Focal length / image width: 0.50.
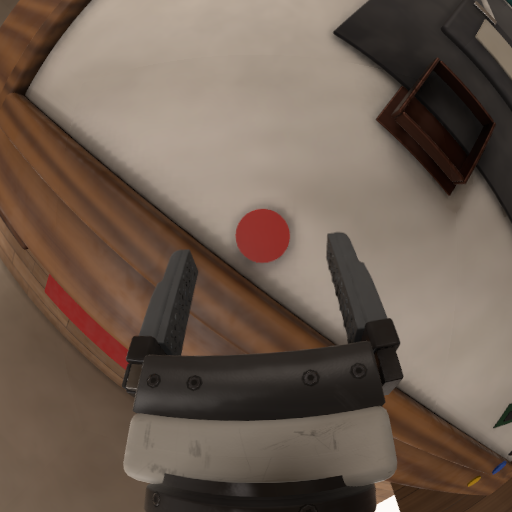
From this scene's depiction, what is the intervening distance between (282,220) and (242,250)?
0.041 metres

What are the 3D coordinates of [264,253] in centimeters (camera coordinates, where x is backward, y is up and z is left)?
(-20.8, 0.2, -0.7)

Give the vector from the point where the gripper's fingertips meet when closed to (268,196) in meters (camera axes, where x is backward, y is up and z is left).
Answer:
(-0.074, 0.047, -0.009)

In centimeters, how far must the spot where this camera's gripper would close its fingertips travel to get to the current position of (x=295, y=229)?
8.6

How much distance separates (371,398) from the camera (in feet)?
0.172

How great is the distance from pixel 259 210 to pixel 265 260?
41 millimetres

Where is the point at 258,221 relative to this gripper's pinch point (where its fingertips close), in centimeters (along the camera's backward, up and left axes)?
(-7.3, 2.6, 0.0)

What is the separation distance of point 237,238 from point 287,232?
4.1cm

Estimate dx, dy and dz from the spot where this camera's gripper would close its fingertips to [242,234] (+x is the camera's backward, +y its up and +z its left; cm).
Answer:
(-7.6, 1.6, 1.2)

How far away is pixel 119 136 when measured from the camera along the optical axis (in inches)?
7.93

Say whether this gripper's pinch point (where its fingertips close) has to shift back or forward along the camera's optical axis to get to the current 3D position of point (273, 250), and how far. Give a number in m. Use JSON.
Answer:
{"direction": "forward", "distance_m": 0.076}

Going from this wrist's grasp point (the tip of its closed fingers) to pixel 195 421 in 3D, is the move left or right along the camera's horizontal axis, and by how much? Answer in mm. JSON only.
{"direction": "left", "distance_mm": 17}

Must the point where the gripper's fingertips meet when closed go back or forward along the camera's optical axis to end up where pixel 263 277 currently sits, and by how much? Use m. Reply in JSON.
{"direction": "forward", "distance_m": 0.088}

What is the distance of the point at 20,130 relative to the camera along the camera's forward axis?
0.593 ft

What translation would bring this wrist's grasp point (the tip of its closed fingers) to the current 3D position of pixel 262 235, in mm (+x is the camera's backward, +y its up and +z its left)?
(-75, 15, -4)

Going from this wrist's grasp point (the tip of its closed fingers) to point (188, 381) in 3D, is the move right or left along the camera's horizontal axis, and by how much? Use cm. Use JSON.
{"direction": "left", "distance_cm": 2.0}

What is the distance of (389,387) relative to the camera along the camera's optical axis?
0.068 m

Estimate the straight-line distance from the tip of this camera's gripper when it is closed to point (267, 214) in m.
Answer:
0.078

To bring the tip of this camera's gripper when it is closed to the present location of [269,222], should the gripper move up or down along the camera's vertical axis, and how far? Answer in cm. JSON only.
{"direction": "up", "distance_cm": 2.5}

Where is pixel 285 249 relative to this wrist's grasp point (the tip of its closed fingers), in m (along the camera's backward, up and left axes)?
(-0.076, 0.004, -0.022)
